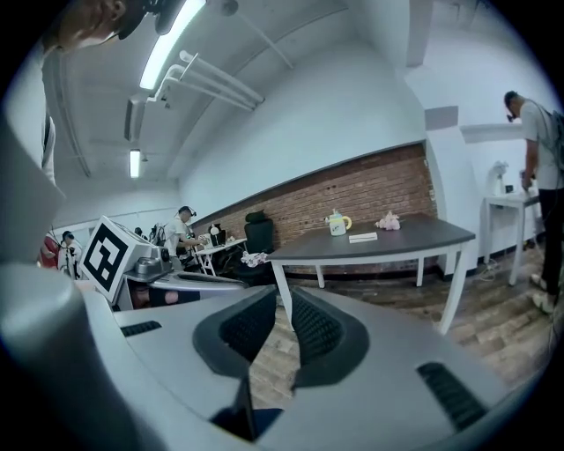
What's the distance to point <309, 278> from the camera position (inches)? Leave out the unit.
71.7

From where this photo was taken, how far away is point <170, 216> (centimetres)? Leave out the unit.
364.4

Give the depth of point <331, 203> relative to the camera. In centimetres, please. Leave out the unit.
150.7

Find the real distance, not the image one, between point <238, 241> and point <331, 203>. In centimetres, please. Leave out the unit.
162.6

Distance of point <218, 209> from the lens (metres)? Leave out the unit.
2.593

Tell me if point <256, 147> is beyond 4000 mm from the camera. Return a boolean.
False

